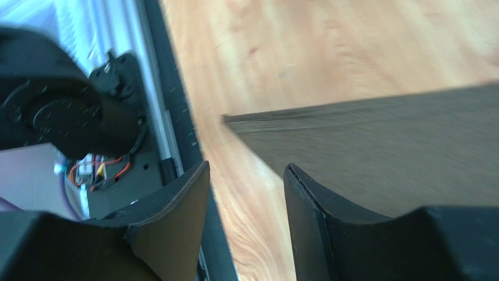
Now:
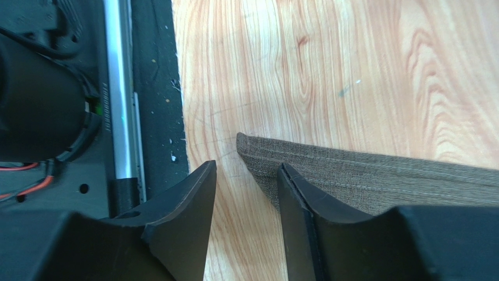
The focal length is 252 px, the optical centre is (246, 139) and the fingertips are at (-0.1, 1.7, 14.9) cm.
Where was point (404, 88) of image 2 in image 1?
[323, 60]
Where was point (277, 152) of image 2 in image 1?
[248, 121]
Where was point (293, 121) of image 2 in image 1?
[256, 100]
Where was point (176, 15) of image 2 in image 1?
[179, 59]
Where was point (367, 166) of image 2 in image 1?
[306, 114]
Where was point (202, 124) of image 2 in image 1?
[204, 117]
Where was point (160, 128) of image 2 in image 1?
[184, 128]
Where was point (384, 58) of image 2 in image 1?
[307, 45]
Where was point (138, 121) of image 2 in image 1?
[171, 126]
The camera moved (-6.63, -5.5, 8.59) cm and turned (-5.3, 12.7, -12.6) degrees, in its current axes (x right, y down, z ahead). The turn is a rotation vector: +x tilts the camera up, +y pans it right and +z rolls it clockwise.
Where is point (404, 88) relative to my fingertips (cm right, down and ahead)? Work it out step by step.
Match in image 1: (323, 60)
Lens distortion: small
With the camera's turn undone = (323, 60) rotated by (5.3, -12.7, 12.6) degrees = (284, 51)
Shift in x = 284 − 404 = -120 px
Pixels from centre = 284 − 246 = 38 px
Depth = (focal length × move right − pixels from centre × move ahead) / shift = (252 × (-6.63) − 38 × 8.59) / (-120) = (-1670.76 − 326.42) / (-120) = -1997.18 / (-120) = 16.6 cm
Right of the camera = (x − centre x) × depth / focal length = (404 − 246) × 16.6 / 252 = 10.4 cm
Down from the camera = (y − centre y) × depth / focal length = (88 − 139) × 16.6 / 252 = -3.4 cm
From the fingertips = (right, down, depth) − fingertips = (10.4, -3.4, 16.6) − (-0.1, 1.7, 14.9) = (10.5, -5.1, 1.7) cm
Between the fingers? no
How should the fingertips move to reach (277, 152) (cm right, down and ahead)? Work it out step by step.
Match in image 1: (248, 121)
Lens distortion: small
With the camera's turn undone = (248, 121) rotated by (5.3, -12.7, 12.6) degrees = (198, 91)
Shift in x = 198 − 277 = -79 px
Pixels from centre = 198 − 246 = -48 px
Depth = (focal length × move right − pixels from centre × move ahead) / shift = (252 × (-6.63) − (-48) × 8.59) / (-79) = (-1670.76 − (-412.32)) / (-79) = -1258.44 / (-79) = 15.9 cm
Right of the camera = (x − centre x) × depth / focal length = (277 − 246) × 15.9 / 252 = 2.0 cm
Down from the camera = (y − centre y) × depth / focal length = (152 − 139) × 15.9 / 252 = 0.8 cm
From the fingertips = (right, down, depth) − fingertips = (2.0, 0.8, 15.9) − (-0.1, 1.7, 14.9) = (2.1, -0.9, 1.0) cm
Between the fingers? maybe
